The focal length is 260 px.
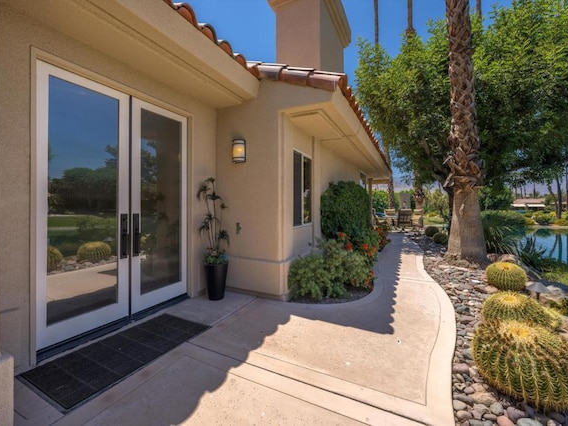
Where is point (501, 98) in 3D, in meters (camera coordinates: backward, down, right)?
(-8.72, -3.75, 7.12)

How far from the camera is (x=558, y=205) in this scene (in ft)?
93.5

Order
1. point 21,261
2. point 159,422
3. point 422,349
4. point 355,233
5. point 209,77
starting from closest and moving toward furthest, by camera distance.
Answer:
point 159,422 → point 21,261 → point 422,349 → point 209,77 → point 355,233

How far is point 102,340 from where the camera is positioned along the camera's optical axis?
11.6ft

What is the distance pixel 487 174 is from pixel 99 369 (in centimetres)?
1252

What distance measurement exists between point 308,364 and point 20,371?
10.5ft

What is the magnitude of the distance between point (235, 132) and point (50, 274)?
12.2 feet

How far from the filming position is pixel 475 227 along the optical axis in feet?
25.9

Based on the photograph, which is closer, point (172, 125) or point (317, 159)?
point (172, 125)

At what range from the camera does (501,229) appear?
9.49 meters

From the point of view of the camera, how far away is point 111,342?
11.5ft

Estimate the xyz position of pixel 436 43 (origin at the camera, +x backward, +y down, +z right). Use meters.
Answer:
(-10.34, -6.59, 5.94)

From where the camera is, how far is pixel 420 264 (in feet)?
26.4

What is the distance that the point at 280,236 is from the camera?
503cm

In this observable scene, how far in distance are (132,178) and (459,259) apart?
8.81 metres

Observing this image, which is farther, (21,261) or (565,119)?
(565,119)

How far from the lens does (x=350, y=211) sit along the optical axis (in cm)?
787

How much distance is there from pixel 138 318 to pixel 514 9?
14.8 meters

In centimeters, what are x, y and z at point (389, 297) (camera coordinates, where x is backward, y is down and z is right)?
(-534, 170, 212)

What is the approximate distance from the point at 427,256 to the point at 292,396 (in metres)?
8.31

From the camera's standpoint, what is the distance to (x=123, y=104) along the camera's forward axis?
3.96 m

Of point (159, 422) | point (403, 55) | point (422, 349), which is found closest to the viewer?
point (159, 422)

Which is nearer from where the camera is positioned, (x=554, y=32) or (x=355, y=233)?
(x=355, y=233)
